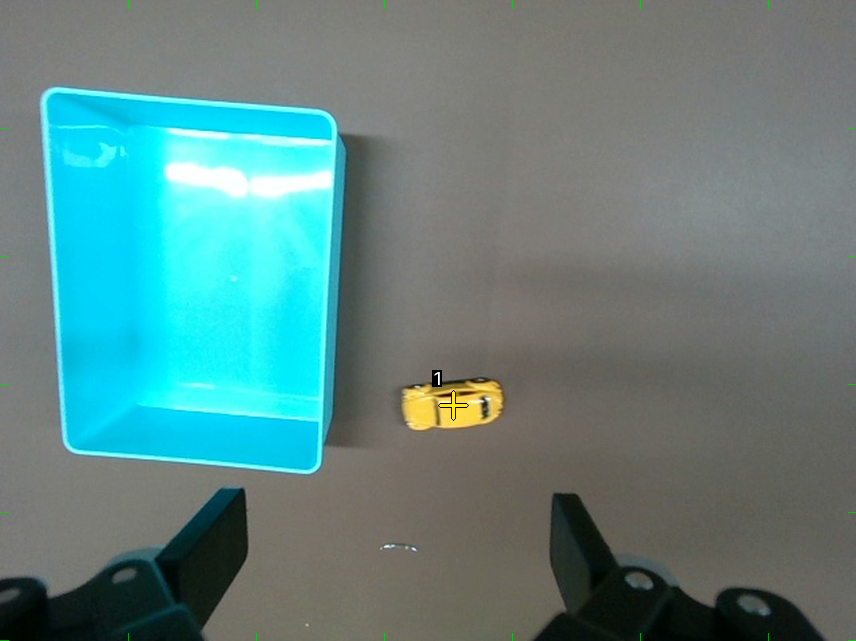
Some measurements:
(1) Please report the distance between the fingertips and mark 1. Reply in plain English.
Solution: 37.5 cm in a straight line.
